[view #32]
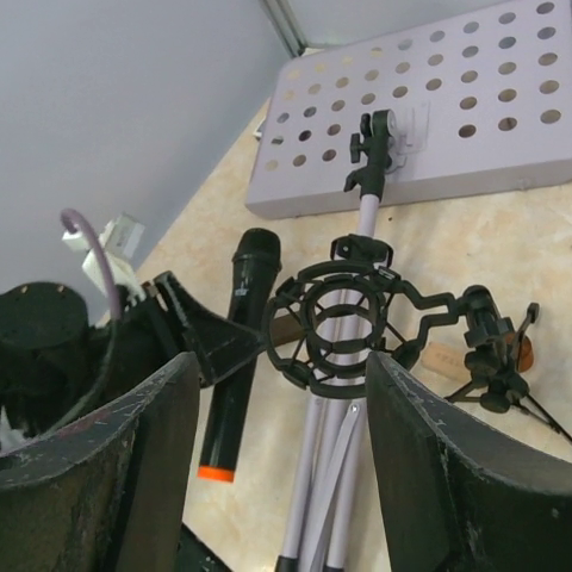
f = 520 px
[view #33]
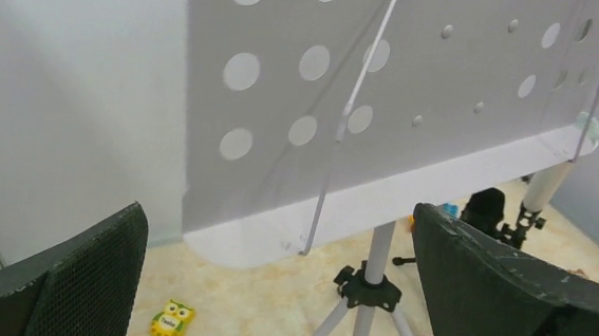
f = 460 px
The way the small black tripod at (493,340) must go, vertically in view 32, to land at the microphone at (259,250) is up.
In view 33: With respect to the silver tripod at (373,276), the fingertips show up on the left side of the frame.
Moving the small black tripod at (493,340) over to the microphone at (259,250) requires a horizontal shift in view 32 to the left.
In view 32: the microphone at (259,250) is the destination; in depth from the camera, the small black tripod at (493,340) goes farther
